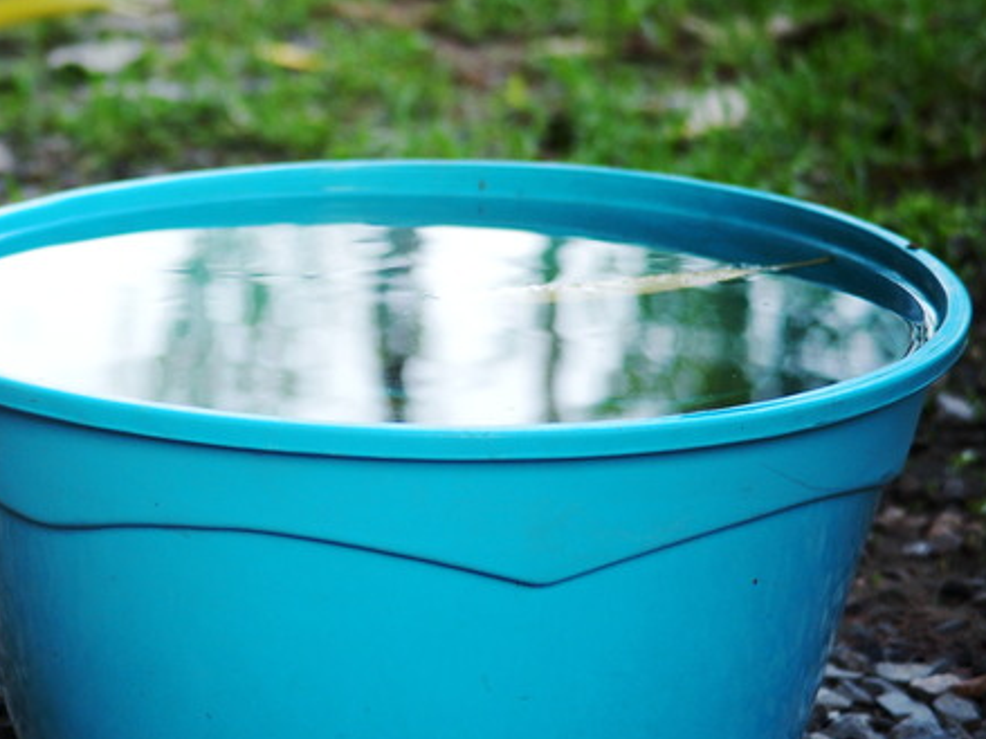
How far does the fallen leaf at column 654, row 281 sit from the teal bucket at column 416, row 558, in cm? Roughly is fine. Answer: 24 centimeters
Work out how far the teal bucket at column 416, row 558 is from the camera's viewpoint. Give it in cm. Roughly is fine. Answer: 91 centimeters
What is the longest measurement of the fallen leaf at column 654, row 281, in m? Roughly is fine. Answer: 0.13 meters
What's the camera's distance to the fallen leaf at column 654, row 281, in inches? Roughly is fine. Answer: 43 inches
